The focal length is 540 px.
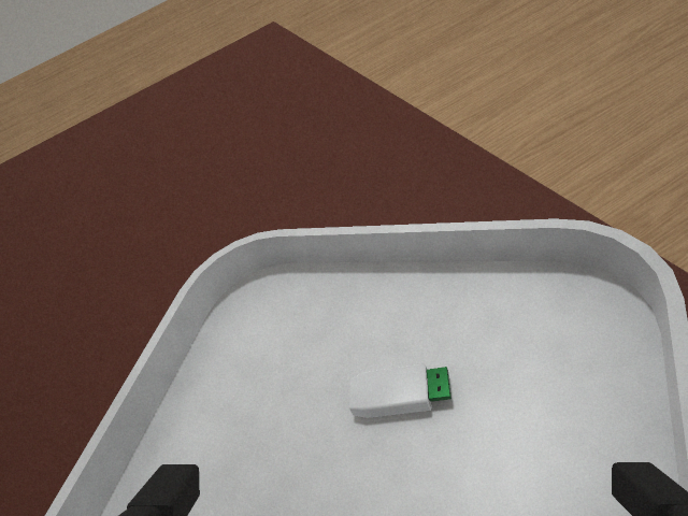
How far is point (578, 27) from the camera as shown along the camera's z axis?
6.292 ft

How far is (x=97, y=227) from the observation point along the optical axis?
0.424 meters

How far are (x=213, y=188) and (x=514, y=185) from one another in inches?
8.78

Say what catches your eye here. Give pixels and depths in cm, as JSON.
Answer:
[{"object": "plug", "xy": [398, 390], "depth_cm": 22.6}, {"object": "tray", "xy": [350, 302], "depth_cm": 28.0}]

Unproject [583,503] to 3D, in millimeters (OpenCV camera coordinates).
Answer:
(82, 84, 183)

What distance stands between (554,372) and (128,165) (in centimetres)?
40.9

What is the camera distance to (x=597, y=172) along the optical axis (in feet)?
4.550

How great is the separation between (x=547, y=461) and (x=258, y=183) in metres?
0.275

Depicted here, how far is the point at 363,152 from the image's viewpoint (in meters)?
0.380

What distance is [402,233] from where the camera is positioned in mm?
272

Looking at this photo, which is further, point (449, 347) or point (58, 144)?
point (58, 144)

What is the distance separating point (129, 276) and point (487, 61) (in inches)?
73.58

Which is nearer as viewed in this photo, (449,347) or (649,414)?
(649,414)

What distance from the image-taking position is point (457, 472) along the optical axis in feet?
0.665

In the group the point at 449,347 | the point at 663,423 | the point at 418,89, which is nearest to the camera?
the point at 663,423

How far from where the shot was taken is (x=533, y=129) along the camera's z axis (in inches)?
62.69

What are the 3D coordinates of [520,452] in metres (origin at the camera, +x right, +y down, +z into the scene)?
(0.066, 0.073, 0.201)

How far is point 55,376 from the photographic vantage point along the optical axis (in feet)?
1.039
